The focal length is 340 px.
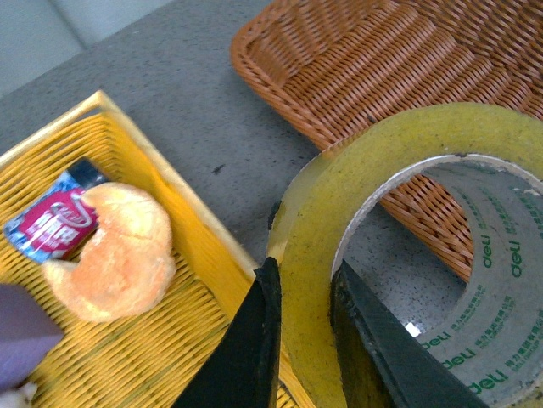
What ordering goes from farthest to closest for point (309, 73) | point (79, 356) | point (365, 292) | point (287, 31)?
point (309, 73) > point (287, 31) > point (79, 356) > point (365, 292)

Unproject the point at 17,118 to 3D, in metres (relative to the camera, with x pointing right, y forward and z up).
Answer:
(-0.252, 0.333, 0.090)

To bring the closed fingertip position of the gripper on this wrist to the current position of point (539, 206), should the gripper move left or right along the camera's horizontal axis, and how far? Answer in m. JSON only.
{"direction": "right", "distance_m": 0.073}

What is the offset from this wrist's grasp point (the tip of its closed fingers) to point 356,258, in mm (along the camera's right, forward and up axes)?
(58, 169, -21)

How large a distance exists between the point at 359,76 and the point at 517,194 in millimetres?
245

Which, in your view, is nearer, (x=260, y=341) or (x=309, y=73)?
(x=260, y=341)

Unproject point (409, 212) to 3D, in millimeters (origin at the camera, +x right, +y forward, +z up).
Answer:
(90, 219, -2)

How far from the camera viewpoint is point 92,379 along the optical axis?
242mm

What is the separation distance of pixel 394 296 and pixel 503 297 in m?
0.140

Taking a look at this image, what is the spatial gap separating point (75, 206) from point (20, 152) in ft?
0.197

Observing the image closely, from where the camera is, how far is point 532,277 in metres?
0.116

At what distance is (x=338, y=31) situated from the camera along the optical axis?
335 millimetres

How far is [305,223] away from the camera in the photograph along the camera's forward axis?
0.091 meters

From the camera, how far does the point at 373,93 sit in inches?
12.40

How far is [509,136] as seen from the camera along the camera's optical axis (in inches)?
3.75

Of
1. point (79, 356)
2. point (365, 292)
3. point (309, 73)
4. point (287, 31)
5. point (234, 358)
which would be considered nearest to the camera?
point (234, 358)

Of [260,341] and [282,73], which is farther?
[282,73]

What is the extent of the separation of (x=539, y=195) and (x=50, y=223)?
0.881ft

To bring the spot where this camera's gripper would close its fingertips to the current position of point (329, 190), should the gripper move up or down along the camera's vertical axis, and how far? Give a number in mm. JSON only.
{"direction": "up", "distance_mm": 23}

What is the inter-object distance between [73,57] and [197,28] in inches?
5.36

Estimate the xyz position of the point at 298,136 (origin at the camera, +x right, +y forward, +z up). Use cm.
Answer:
(2.5, 31.3, 6.7)

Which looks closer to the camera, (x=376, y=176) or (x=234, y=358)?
(x=234, y=358)

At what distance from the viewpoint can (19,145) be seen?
24.5cm

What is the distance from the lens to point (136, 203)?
0.734 ft

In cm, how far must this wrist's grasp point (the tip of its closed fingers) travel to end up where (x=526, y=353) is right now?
7.8

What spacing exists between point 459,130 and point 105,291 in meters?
0.213

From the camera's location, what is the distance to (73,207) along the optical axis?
0.779 feet
